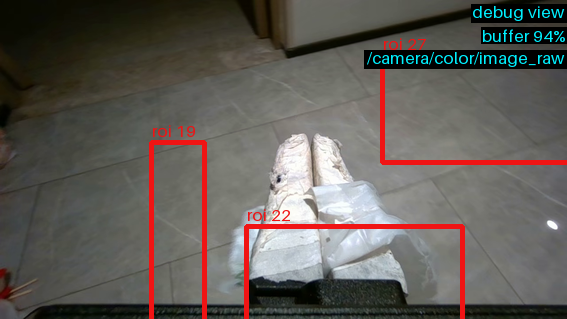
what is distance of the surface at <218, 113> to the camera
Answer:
43.2 inches
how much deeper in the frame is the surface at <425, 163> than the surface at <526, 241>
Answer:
6.5 inches
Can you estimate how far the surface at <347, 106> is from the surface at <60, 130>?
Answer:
43.3 inches
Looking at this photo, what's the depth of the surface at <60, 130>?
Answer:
42.9 inches
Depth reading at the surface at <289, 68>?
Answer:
49.0 inches
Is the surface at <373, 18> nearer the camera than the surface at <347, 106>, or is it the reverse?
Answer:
the surface at <347, 106>
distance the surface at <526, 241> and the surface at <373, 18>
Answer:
40.5 inches
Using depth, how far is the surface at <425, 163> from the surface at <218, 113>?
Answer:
29.7 inches
